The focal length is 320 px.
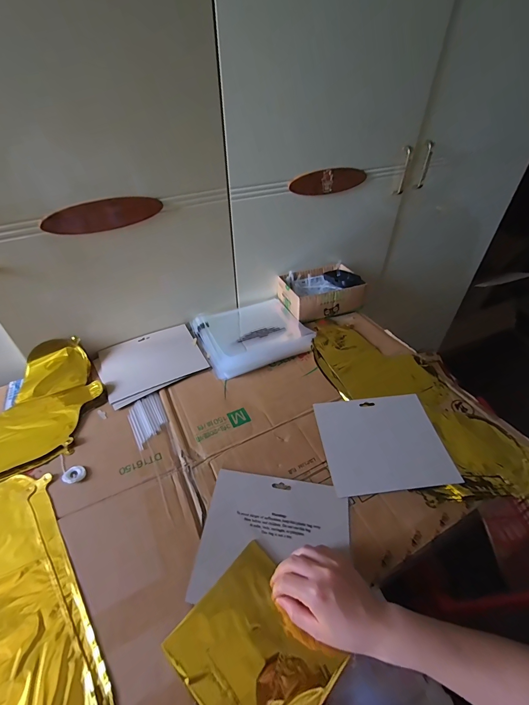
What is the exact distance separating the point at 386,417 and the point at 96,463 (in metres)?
0.49

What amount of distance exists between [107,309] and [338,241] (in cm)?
62.3

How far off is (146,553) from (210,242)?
24.00 inches

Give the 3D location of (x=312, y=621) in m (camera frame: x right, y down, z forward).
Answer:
(0.050, 0.281, 0.331)

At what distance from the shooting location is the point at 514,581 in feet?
2.58

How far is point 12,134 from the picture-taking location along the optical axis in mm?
571

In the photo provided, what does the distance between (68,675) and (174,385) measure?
40.1 cm

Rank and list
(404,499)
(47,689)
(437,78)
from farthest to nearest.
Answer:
(437,78)
(404,499)
(47,689)

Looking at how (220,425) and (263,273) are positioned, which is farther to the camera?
(263,273)

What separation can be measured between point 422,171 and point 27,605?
42.83 inches

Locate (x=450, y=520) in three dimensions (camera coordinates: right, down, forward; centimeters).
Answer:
(26.2, 23.7, 44.8)

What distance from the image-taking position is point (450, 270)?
123.5 centimetres

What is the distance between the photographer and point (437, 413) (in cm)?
57.9

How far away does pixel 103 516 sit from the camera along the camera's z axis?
0.44 m

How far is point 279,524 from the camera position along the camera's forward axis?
43.9 centimetres

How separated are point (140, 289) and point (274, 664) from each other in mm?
656

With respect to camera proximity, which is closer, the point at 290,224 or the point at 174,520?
the point at 174,520

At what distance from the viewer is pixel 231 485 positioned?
473 mm

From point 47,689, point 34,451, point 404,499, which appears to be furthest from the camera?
point 34,451

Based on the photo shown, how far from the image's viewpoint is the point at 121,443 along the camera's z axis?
20.68 inches

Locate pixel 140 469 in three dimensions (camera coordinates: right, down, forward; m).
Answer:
(-0.192, 0.182, 0.492)

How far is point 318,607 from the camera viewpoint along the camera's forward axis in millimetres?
322

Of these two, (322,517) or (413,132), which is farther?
(413,132)
